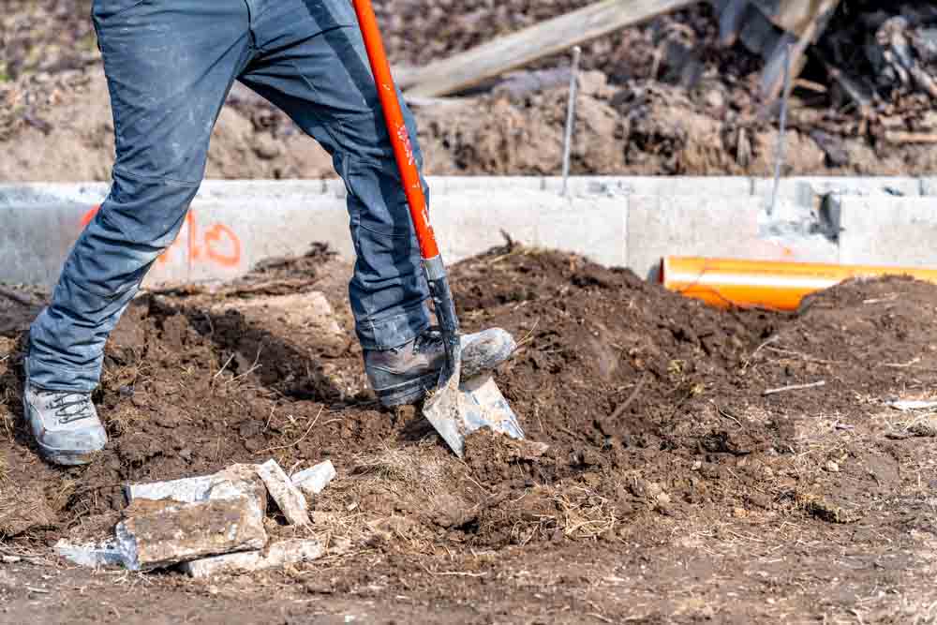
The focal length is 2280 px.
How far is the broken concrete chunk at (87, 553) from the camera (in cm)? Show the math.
Endpoints: (55, 553), (121, 553)
Real span ≈ 19.6 cm
Span in the image = 121 - 55 = 66 px
Depth = focal length × real span / span in the image = 2280 × 19.6 / 66 = 677.1 cm
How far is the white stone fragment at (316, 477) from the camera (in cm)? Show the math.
Endpoints: (294, 485), (335, 468)
Real span ≈ 14.5 cm
Span in the image = √((335 - 294)² + (485 - 468)²) = 44 px
Depth = focal length × real span / span in the image = 2280 × 14.5 / 44 = 751.4 cm
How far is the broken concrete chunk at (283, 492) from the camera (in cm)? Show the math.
Endpoints: (265, 461), (306, 525)
Real span ≈ 23.5 cm
Span in the image = √((306 - 265)² + (525 - 461)²) = 76 px
Depth = focal length × real span / span in the image = 2280 × 23.5 / 76 = 705.0 cm
